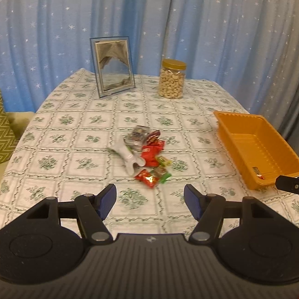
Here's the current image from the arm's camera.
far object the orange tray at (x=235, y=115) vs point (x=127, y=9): point (x=127, y=9)
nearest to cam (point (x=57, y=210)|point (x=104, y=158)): point (x=57, y=210)
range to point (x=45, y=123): 46 cm
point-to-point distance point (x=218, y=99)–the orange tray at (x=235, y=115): 24 cm
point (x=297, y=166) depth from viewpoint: 34 cm
